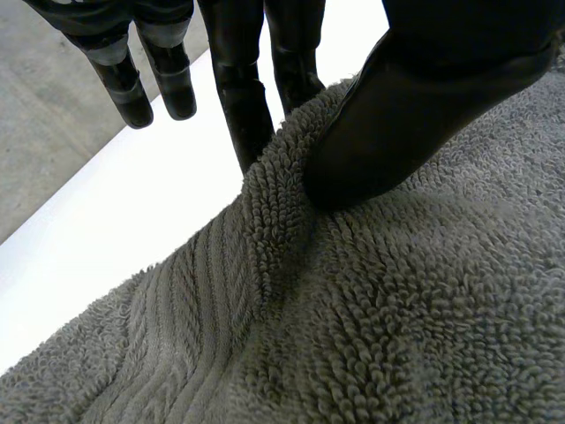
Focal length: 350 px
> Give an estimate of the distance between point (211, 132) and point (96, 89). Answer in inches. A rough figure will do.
12 in
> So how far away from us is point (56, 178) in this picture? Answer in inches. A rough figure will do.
22 in
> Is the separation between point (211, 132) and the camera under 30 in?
yes
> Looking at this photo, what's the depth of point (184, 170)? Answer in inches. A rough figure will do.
16 in
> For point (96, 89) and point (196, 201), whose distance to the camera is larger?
point (96, 89)
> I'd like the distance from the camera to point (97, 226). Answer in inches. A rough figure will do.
16 in
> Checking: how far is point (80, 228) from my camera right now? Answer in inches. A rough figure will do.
17 in
